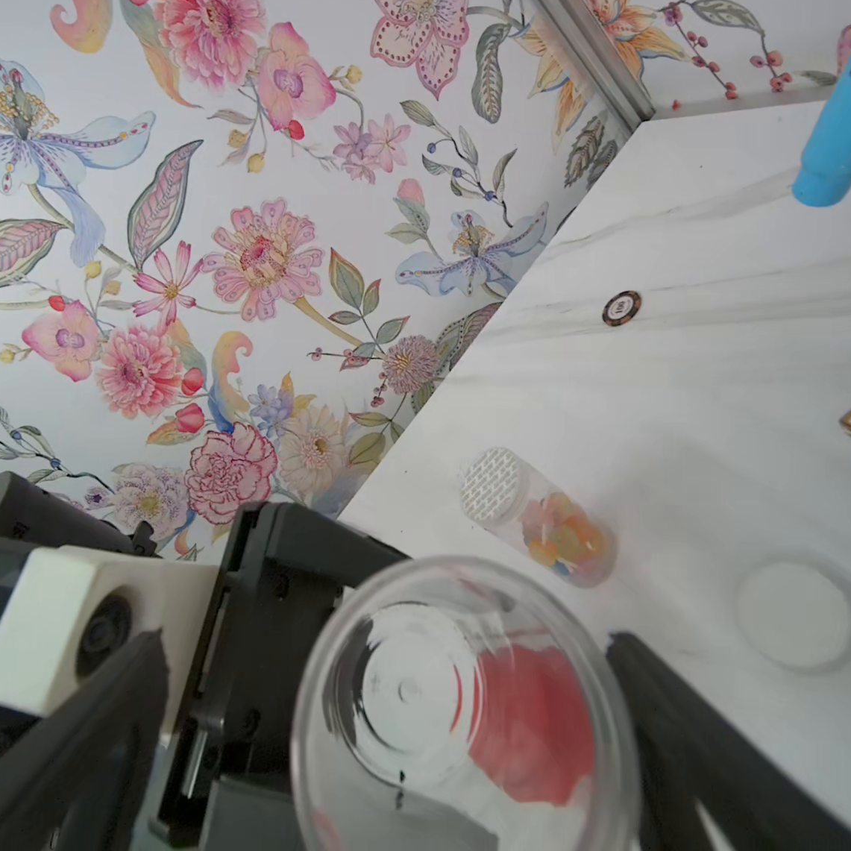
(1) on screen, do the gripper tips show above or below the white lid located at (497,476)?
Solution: below
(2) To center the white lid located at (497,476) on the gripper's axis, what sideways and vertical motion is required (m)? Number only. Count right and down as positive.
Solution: [0.078, 0.125]
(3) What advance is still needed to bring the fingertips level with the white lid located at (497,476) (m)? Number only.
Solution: 0.229
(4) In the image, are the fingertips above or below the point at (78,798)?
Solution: above
